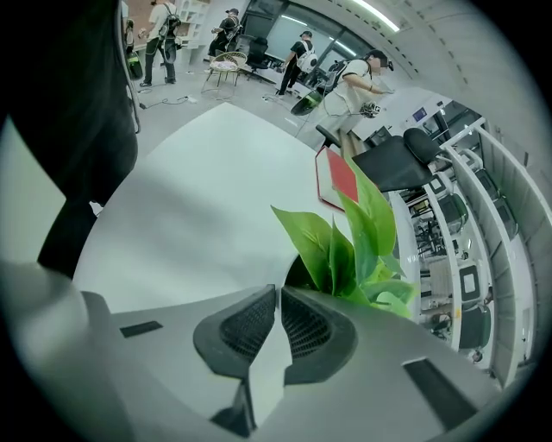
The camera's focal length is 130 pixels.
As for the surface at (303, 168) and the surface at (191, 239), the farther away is the surface at (303, 168).
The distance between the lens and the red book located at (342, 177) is 30.5 centimetres.
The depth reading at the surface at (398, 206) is 112.5 centimetres.
